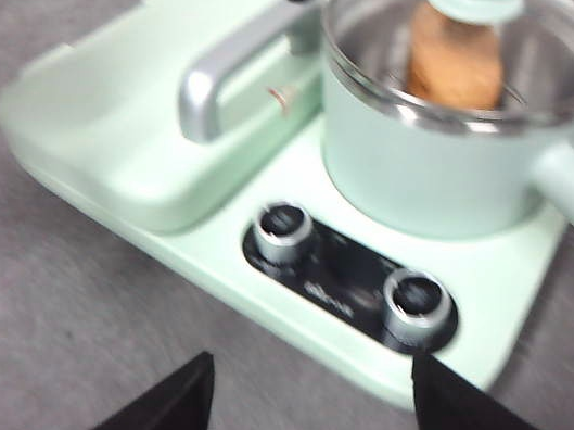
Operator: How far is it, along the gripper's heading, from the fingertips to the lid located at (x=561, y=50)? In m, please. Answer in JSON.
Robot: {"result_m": 0.218}
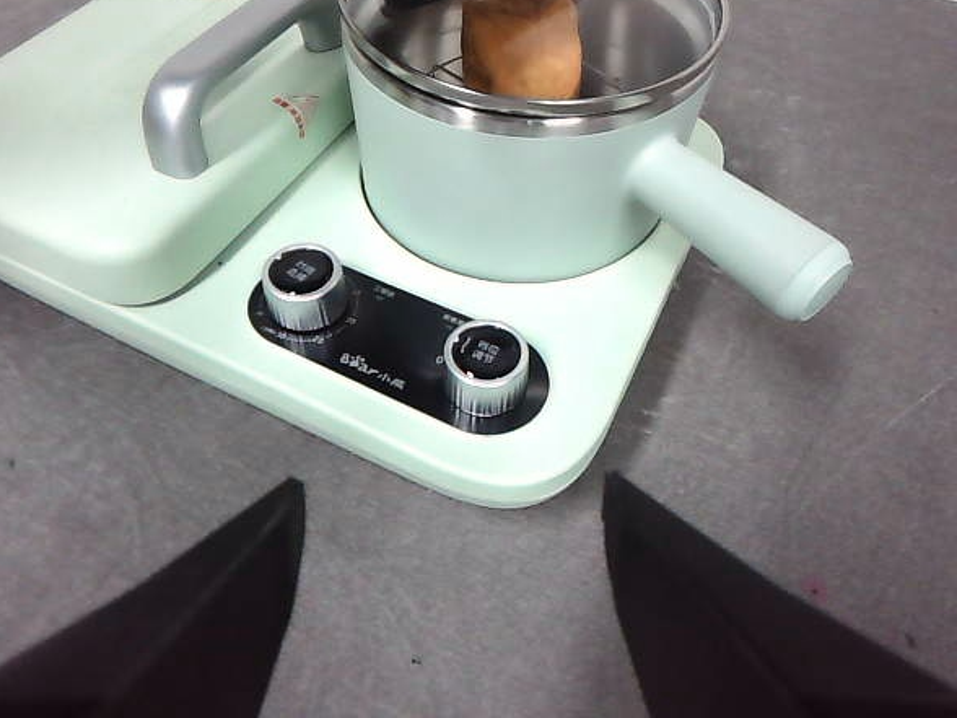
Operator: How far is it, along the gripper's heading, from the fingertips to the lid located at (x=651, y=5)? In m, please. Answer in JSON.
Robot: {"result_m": 0.265}
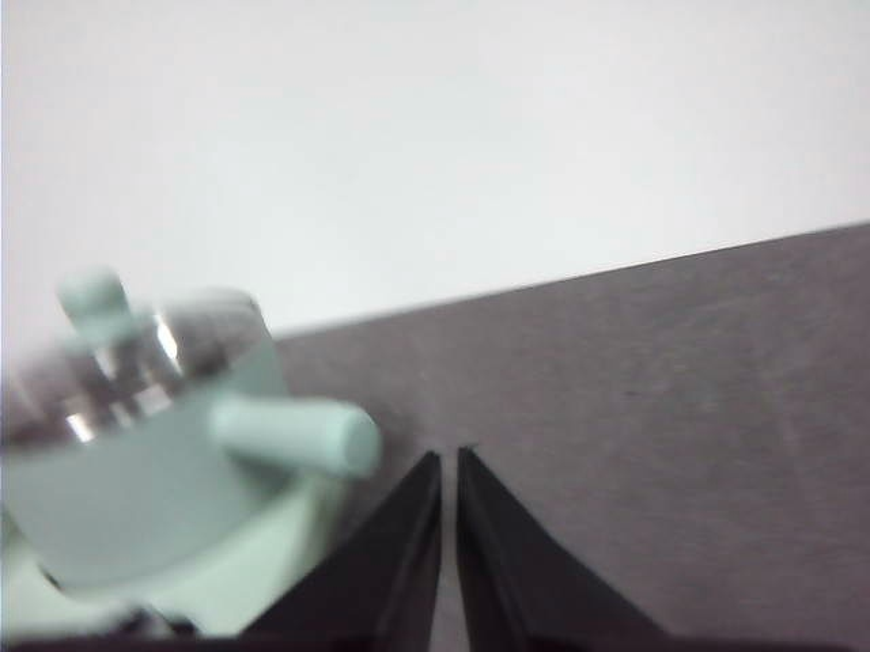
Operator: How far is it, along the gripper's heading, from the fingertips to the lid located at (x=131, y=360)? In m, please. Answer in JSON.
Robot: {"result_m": 0.209}
